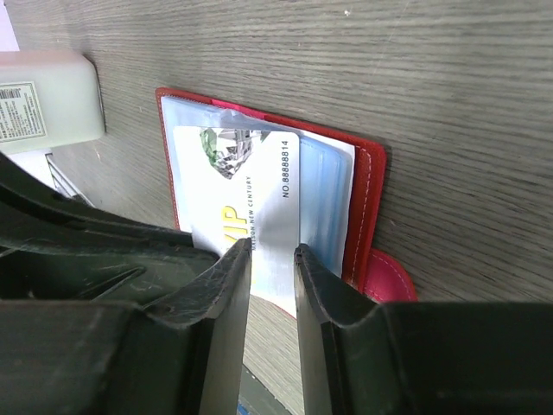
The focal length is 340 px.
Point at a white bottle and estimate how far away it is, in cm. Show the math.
Location: (50, 104)
Edges: (52, 51), (52, 146)
Size in pixels = 146 - 51 = 95 px
Real size ~ 8.2 cm
Distance = focal length * real size / size in pixels = 340 * 8.2 / 95 = 29.3 cm
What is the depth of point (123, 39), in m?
0.237
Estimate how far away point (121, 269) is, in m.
0.157
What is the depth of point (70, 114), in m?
0.299
